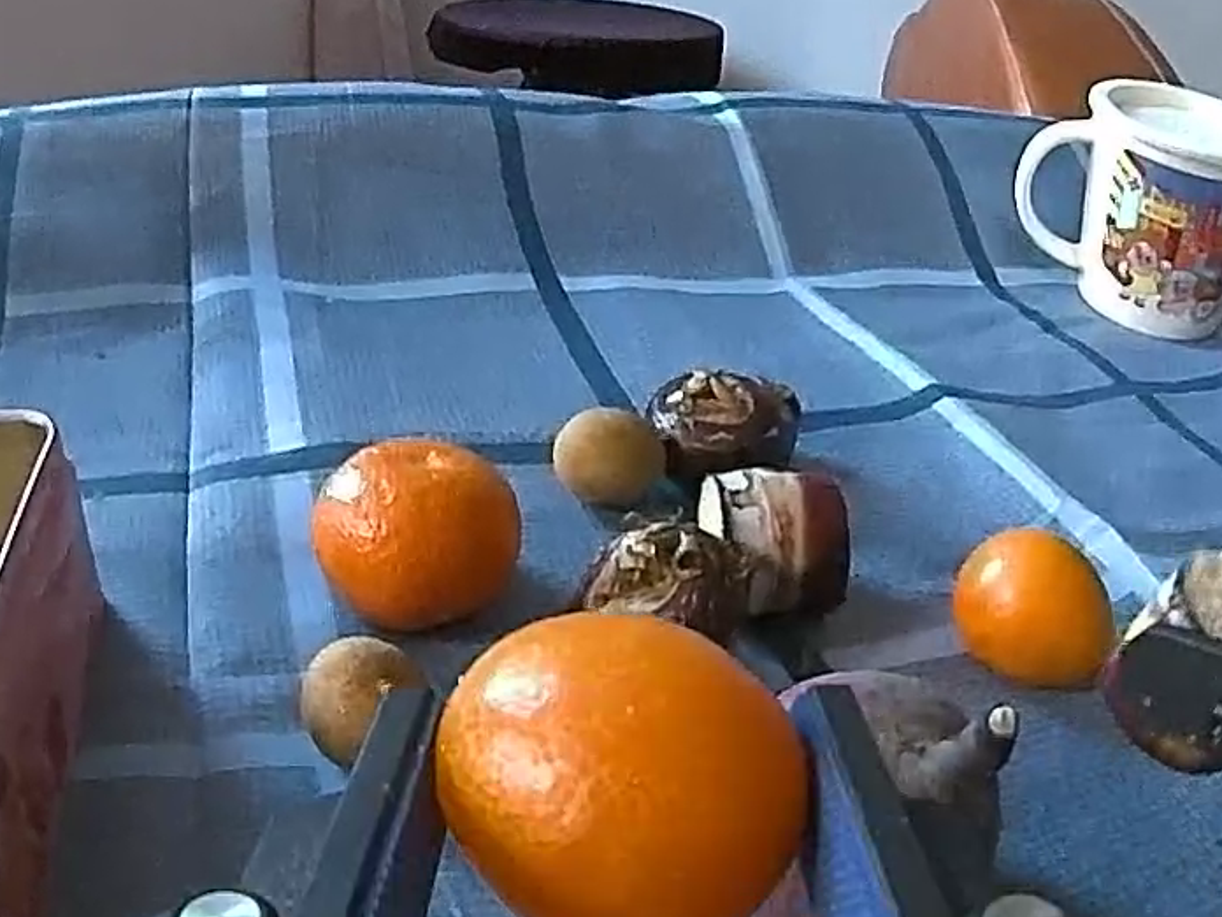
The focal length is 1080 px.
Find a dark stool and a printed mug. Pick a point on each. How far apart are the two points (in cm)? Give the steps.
Dark stool: at (564, 44), depth ≈ 202.6 cm
Printed mug: at (1178, 171), depth ≈ 39.5 cm
Difference in the image plane ≈ 73.1 cm
Depth difference = 202.6 − 39.5 = 163.1 cm
Distance = √(difference in the image plane² + depth difference²) = √(73.1² + 163.1²) = 178.7 cm
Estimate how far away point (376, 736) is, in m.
0.105
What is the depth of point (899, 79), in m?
1.995
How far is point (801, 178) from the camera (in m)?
0.465
